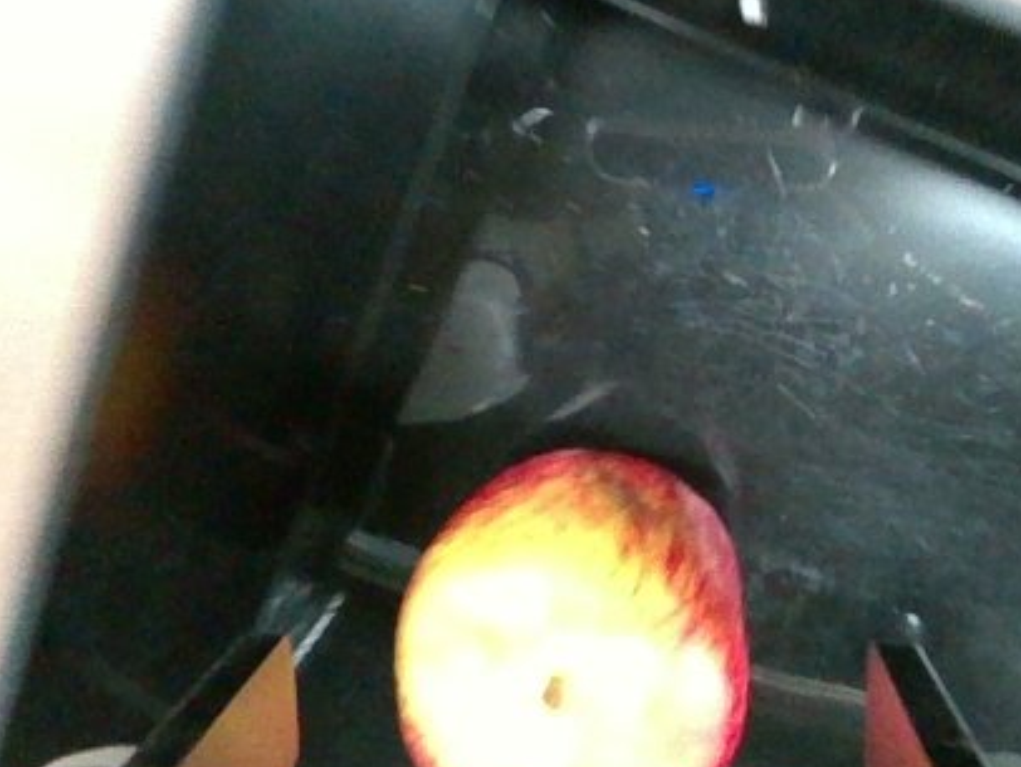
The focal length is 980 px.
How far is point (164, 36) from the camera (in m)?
0.233
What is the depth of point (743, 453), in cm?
23.3
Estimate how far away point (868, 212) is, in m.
0.221
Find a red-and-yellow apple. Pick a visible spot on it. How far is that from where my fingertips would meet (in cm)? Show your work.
Where the fingertips would meet: at (580, 693), depth ≈ 16.4 cm
Red-and-yellow apple: at (574, 657), depth ≈ 17.4 cm
Ahead = object depth - fingertip depth = 17.4 - 16.4 = 1.0 cm
Right of the fingertips ≈ -0.2 cm
Down from the fingertips ≈ -0.3 cm
Distance = √(ahead² + right² + down²) = √(1.0² + (-0.2)² + (-0.3)²) = 1.1 cm
